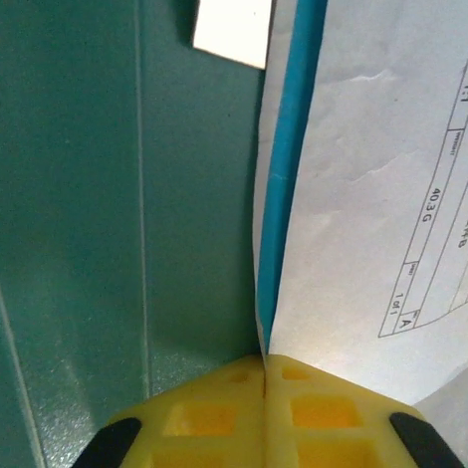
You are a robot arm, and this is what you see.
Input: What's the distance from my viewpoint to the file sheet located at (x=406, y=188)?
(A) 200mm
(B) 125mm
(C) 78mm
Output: (C)
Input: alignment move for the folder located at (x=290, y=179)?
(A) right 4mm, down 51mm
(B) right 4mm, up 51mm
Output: (B)
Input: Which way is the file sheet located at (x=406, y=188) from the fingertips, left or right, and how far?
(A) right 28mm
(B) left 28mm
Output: (A)
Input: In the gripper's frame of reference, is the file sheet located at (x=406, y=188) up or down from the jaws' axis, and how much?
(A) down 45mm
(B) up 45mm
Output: (B)
